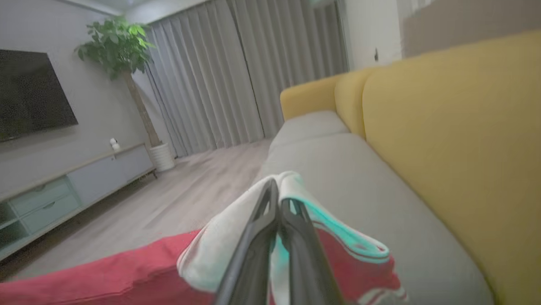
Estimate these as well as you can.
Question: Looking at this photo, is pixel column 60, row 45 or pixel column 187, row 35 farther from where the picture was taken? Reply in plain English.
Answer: It's pixel column 187, row 35.

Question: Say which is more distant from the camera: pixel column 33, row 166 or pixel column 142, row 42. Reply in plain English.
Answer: Pixel column 142, row 42 is further.

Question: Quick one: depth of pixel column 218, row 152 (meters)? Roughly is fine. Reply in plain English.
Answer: Around 3.6 m.

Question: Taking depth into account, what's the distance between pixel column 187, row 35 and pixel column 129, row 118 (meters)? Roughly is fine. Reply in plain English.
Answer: Estimated: 1.5 m.

